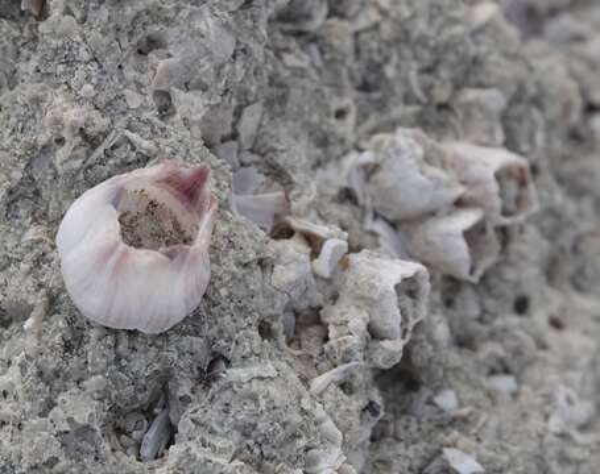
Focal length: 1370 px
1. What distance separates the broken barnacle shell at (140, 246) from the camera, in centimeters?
10.9 cm.
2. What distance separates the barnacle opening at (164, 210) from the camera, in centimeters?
11.1 cm.
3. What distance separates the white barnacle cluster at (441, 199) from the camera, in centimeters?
13.5 cm.
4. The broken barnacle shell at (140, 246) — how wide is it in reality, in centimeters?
1.5 cm.
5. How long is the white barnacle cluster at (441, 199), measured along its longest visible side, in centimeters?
1.8 cm.
